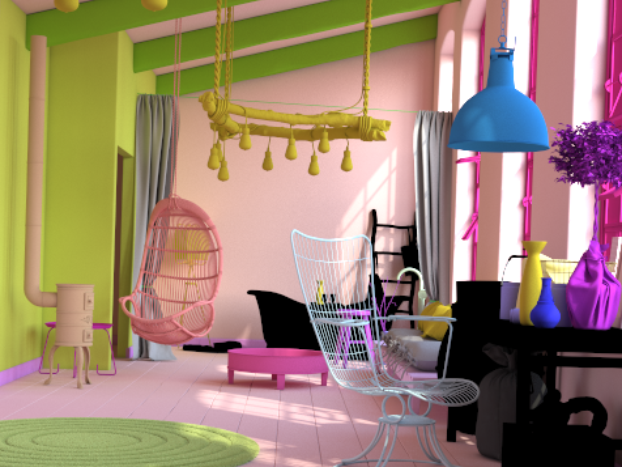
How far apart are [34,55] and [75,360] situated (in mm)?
2592

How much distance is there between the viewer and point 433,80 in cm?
1424

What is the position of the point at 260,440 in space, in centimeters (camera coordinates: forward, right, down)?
(686, -30, 123)

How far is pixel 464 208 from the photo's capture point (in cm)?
1195

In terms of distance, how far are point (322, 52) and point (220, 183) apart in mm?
1995

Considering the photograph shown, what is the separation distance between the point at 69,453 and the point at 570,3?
4.03m

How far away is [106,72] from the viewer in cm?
1091

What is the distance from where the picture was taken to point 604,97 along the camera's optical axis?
705 cm

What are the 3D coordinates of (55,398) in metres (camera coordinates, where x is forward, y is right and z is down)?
(8.59, -1.89, 1.22)

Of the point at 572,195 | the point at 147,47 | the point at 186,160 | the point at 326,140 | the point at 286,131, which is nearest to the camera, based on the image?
the point at 572,195

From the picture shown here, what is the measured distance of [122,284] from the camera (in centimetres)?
1221

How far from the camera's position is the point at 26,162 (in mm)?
10075

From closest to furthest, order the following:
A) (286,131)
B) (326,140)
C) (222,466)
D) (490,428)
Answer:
(222,466) < (490,428) < (326,140) < (286,131)

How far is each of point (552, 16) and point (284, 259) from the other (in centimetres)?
693

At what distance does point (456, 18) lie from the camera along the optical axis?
12394 millimetres

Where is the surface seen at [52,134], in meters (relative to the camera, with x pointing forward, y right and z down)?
(10.88, -2.39, -0.92)

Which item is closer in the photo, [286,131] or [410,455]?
[410,455]

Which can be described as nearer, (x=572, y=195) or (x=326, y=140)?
(x=572, y=195)

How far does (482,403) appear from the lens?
254 inches

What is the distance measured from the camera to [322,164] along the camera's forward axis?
14185 mm

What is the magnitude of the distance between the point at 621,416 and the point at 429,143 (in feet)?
22.8

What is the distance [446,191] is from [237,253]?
120 inches

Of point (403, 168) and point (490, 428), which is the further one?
point (403, 168)
